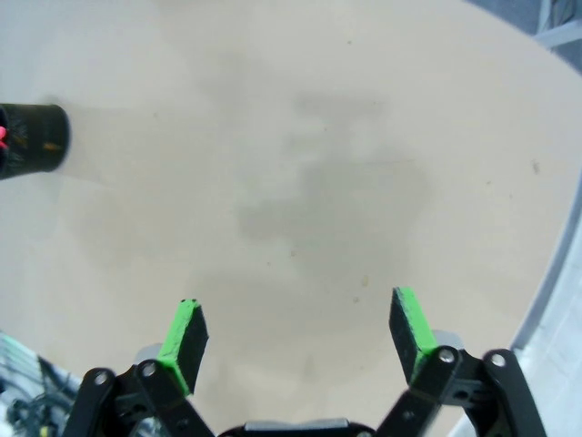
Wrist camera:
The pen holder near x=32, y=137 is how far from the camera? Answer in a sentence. In camera coordinates, the pen holder near x=32, y=137 has a depth of 24.3cm.
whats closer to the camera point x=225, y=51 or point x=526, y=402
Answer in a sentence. Looking at point x=225, y=51 and point x=526, y=402, what sits nearer the lens is point x=526, y=402.
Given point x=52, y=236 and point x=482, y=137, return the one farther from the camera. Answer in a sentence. Between point x=52, y=236 and point x=482, y=137, the greater distance from the camera belongs to point x=52, y=236.
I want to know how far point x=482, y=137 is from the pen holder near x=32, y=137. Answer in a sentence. The vector from point x=482, y=137 to the pen holder near x=32, y=137 has a length of 44.8cm.
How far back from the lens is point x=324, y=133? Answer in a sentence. Point x=324, y=133 appears at a camera distance of 29.5cm.
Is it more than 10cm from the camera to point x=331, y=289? Yes
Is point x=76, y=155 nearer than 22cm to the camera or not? No
